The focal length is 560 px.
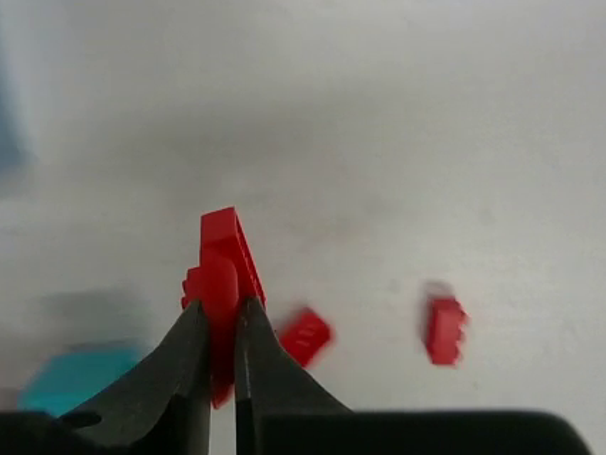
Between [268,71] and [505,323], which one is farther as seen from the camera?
[505,323]

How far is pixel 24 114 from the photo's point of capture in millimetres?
215

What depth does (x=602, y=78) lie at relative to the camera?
208 mm

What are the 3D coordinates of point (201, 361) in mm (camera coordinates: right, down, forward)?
(-19, 25, 104)

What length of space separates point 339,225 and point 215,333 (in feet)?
0.371

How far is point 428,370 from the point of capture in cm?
24.8

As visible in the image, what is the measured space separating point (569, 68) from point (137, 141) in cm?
16.1

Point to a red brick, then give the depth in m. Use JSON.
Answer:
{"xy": [224, 265], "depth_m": 0.137}

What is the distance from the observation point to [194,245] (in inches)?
9.12

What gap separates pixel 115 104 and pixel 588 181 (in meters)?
0.181

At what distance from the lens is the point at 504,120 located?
0.699 feet

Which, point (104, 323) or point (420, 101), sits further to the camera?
point (104, 323)

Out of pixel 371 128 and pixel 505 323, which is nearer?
pixel 371 128

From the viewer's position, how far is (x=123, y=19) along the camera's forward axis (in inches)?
7.99

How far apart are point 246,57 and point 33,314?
0.149 metres

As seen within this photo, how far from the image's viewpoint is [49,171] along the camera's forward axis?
223 millimetres

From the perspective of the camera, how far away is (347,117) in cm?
21.4

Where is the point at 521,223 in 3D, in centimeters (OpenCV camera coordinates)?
(8.4, -0.1, 22.6)
